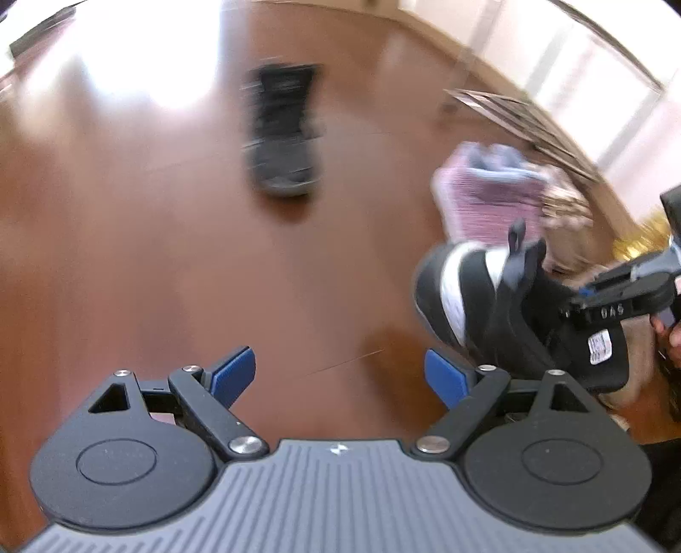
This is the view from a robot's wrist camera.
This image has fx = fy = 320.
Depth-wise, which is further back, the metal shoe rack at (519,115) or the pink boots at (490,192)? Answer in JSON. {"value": "metal shoe rack"}
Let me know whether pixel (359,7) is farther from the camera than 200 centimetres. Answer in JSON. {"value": false}
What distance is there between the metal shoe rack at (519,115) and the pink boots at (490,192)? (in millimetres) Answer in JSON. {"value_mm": 669}
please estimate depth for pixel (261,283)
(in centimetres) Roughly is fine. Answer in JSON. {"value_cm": 43}
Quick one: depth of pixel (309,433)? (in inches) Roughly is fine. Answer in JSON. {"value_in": 14}
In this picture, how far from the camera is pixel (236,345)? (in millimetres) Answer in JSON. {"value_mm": 378}
